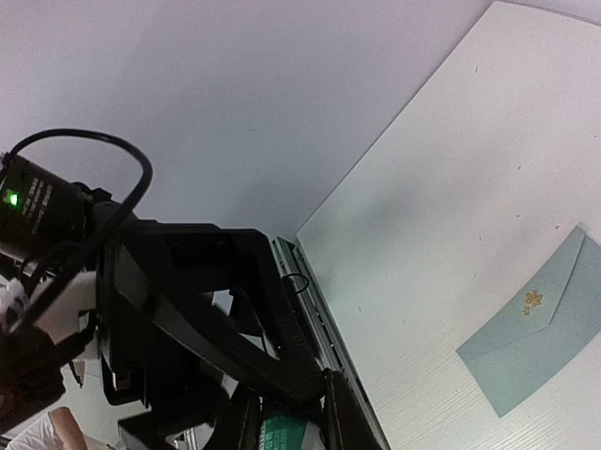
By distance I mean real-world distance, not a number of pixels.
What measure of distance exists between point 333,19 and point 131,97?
36.3cm

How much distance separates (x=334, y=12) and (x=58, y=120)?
0.51 metres

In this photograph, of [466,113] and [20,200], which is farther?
[466,113]

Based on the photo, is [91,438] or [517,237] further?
[91,438]

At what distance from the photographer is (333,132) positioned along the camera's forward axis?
60.5cm

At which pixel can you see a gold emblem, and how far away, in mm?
(534, 300), 303 mm

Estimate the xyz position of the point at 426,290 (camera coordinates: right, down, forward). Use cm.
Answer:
(19.1, 9.3, 43.2)

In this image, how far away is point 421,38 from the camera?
0.52m

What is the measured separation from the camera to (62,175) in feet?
1.63

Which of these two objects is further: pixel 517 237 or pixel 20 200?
pixel 517 237

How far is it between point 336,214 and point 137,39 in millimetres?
490

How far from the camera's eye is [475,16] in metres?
0.51

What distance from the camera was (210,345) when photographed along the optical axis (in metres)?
0.09

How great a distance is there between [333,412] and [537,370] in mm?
351

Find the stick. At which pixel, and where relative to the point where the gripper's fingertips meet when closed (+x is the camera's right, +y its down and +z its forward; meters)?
(284, 437), offset (-0.002, 0.004, -0.021)

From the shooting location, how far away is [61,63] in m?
0.39

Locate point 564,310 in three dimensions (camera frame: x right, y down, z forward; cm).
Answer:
(30.9, 9.7, 26.9)

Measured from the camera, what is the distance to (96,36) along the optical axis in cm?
38.1

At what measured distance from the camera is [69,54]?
38.2 centimetres
